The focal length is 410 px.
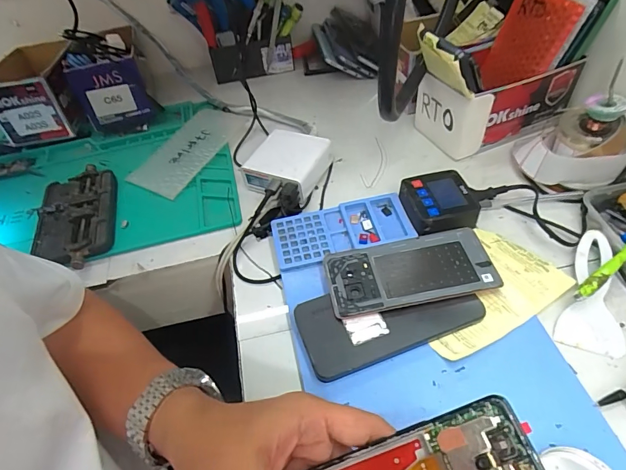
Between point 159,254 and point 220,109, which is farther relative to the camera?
point 220,109

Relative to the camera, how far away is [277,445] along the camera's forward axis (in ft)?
0.771

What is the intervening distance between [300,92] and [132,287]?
0.455 metres

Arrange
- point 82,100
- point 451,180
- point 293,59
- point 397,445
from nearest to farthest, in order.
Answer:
1. point 397,445
2. point 451,180
3. point 82,100
4. point 293,59

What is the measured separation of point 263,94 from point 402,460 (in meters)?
0.646

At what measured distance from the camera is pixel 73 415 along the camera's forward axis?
0.939ft

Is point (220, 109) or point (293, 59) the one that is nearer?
point (220, 109)

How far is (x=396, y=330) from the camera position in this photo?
361mm

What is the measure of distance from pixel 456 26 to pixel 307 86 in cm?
26.6

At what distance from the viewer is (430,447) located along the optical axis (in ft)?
0.724

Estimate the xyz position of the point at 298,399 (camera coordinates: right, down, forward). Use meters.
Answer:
(-0.009, 0.102, 0.252)

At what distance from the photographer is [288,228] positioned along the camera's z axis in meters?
0.456

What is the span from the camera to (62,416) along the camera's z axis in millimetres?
276

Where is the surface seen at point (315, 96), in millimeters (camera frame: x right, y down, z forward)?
(5, -251, 735)

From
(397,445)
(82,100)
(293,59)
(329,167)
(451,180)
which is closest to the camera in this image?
(397,445)

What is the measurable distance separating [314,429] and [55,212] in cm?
45.3

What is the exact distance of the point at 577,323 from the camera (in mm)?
368

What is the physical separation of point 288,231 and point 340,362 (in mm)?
164

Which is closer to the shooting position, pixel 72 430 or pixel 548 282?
pixel 72 430

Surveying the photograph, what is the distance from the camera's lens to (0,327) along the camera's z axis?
254 millimetres

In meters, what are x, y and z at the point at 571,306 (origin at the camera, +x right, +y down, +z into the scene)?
(0.240, 0.066, 0.377)

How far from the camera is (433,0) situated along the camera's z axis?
624 millimetres

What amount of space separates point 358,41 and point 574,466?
25.86 inches
